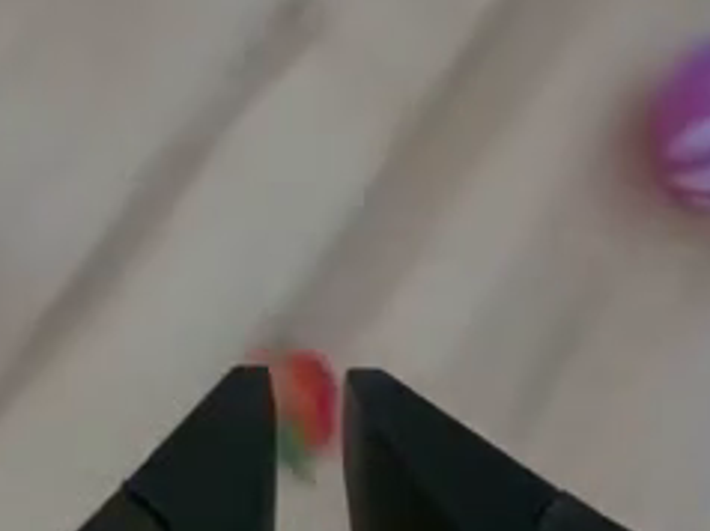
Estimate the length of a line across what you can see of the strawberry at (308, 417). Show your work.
Physical size ≈ 2.6 cm
Edge pixels: (290, 350), (319, 454)
Apparent size = √((319 − 290)² + (454 − 350)²) = 108 px
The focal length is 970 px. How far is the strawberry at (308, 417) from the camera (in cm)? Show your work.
Distance from the camera = focal length × physical size / apparent size = 970 × 2.6 / 108 = 23.4 cm
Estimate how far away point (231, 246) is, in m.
0.247
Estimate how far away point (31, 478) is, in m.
0.231
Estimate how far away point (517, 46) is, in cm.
27.2
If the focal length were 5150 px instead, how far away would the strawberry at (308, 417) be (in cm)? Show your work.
Distance from the camera = focal length × physical size / apparent size = 5150 × 2.6 / 108 = 124.0 cm
